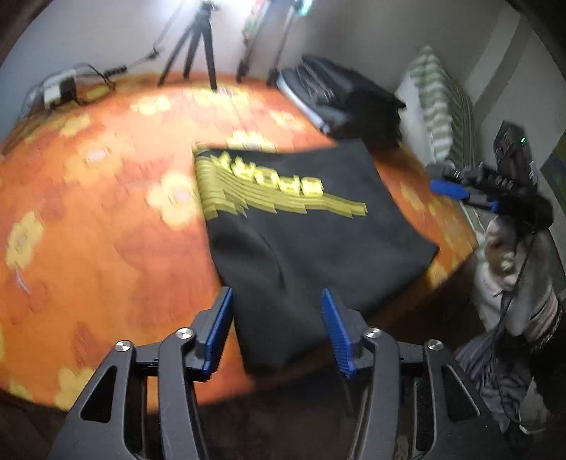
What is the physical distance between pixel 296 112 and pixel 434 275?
39.8cm

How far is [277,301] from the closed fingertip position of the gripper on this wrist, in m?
0.017

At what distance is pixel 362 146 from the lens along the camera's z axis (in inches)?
11.34

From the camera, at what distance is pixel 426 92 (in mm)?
525

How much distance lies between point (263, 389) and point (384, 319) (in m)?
0.131

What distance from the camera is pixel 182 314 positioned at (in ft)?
0.440

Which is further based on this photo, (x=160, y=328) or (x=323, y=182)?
(x=323, y=182)

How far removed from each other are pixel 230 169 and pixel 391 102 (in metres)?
0.348

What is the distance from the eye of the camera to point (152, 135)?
23.0 cm

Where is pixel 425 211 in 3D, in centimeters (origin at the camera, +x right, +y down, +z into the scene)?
(28.7, -4.8, 35.6)

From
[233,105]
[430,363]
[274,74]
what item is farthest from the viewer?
[274,74]

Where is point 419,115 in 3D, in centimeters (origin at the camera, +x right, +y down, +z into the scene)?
(49.7, -42.8, 56.7)

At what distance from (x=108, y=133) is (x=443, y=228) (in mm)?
610

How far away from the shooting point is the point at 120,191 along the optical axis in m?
0.171

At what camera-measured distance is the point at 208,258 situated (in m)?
0.166

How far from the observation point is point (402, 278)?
181 mm

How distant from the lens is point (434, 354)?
5.7 centimetres

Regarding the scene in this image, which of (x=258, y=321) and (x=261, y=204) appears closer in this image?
(x=258, y=321)

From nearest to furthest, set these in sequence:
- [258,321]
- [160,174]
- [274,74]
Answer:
[258,321] → [160,174] → [274,74]

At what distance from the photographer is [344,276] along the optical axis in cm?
17.9

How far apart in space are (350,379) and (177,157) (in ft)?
0.842

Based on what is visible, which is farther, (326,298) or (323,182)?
(323,182)

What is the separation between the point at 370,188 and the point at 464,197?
148 mm

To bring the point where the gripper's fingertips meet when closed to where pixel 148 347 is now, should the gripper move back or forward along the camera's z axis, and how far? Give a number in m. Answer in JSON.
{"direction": "back", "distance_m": 0.062}

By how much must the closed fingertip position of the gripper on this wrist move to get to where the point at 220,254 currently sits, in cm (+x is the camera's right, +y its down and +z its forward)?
(-4.5, -2.0, 3.0)

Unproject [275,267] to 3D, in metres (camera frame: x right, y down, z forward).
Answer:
(-0.003, 0.024, 0.160)

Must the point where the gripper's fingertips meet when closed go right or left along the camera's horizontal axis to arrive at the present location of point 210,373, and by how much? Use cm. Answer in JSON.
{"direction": "left", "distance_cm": 2.5}
